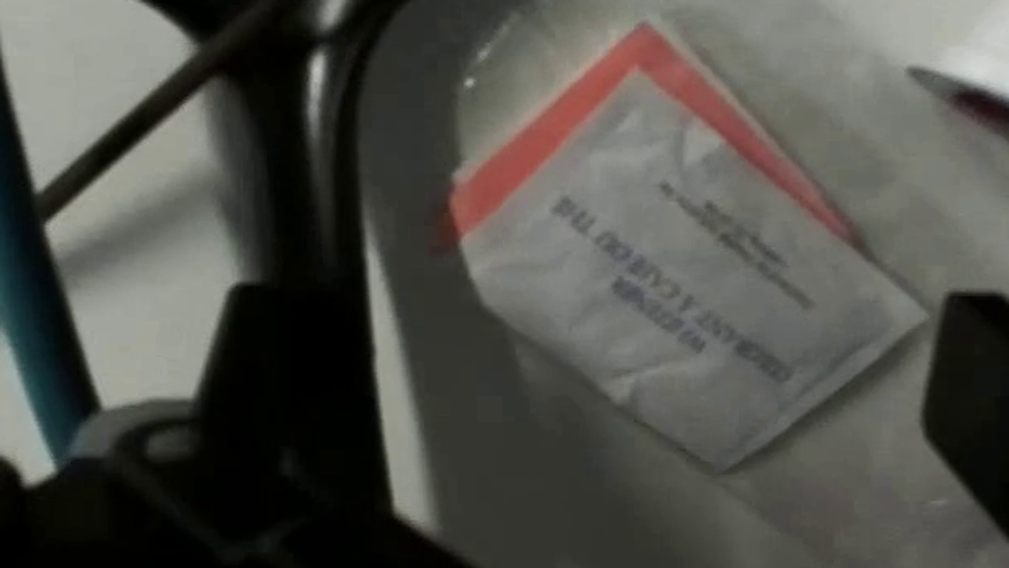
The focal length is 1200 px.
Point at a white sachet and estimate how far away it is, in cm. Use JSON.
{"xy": [652, 262], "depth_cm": 18.0}
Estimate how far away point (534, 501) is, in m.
0.202
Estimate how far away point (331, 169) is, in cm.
15.6
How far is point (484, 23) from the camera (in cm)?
16.7
